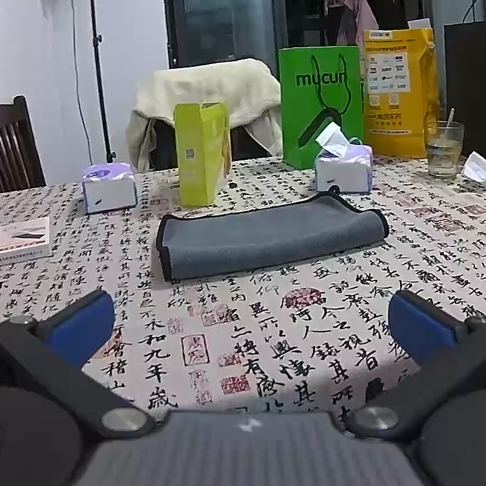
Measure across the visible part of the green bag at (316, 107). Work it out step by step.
Real size ~ 18.7 cm
Edges: (281, 109), (362, 105)
Apparent size = sqrt((362 - 281)**2 + (109 - 105)**2) = 81 px
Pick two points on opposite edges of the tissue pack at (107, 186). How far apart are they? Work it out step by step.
Real size ~ 9.7 cm
Edges: (83, 191), (135, 182)
Apparent size = sqrt((135 - 83)**2 + (191 - 182)**2) = 53 px
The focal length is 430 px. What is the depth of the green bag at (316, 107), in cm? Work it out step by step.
Distance = focal length * real size / apparent size = 430 * 18.7 / 81 = 99.3 cm
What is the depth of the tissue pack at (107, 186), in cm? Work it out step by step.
Distance = focal length * real size / apparent size = 430 * 9.7 / 53 = 78.7 cm
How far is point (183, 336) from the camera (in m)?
0.389
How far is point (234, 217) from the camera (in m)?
0.660
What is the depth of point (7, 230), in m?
0.641
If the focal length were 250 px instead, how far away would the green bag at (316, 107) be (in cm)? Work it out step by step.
Distance = focal length * real size / apparent size = 250 * 18.7 / 81 = 57.7 cm
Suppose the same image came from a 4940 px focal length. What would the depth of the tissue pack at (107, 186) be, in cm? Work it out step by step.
Distance = focal length * real size / apparent size = 4940 * 9.7 / 53 = 904.1 cm
